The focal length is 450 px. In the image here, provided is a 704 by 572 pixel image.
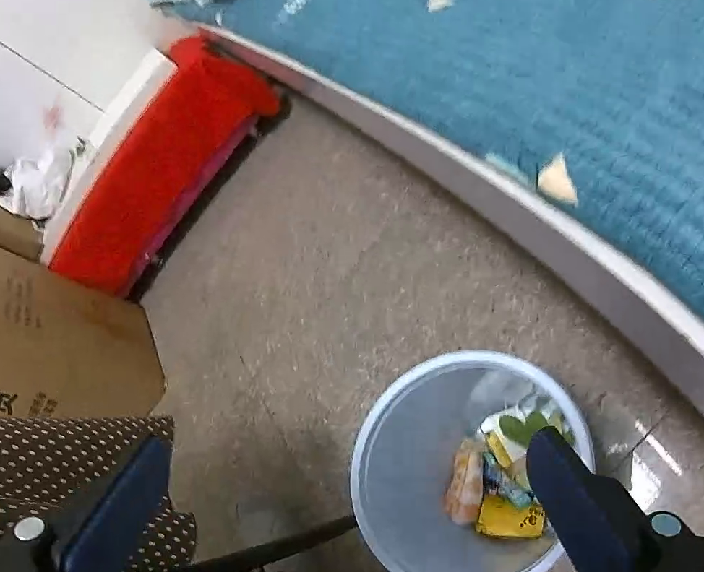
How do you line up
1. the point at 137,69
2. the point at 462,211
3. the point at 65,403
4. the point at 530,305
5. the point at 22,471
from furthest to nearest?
the point at 137,69 → the point at 65,403 → the point at 462,211 → the point at 530,305 → the point at 22,471

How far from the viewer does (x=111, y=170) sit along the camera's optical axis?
1.048 meters

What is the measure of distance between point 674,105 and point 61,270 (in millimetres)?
1390

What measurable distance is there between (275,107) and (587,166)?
1114mm

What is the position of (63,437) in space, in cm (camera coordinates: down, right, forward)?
(13.5, -26.4, 32.9)

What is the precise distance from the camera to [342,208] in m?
0.982

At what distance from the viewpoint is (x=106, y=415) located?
1040mm

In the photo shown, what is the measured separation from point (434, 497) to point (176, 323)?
2.969 feet

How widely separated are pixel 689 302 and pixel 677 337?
3.1 cm

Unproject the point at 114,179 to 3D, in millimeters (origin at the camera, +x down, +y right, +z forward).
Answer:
(-297, -643, 1068)

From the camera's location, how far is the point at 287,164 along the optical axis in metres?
1.157

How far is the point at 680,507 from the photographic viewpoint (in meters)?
0.429

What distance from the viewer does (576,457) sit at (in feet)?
0.299

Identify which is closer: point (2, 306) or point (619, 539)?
point (619, 539)

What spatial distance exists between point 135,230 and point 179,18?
0.679m

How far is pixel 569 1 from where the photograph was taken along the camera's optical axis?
296 millimetres

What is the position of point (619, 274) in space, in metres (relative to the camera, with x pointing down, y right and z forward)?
(-0.009, 0.166, 0.241)

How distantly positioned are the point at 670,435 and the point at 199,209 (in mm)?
1338

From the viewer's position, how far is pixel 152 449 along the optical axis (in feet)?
0.324

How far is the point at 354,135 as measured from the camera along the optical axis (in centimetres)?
104.7

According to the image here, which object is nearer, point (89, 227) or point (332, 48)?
point (332, 48)

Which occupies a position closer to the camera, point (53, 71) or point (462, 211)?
point (462, 211)

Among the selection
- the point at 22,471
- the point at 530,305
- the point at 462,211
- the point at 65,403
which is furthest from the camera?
the point at 65,403
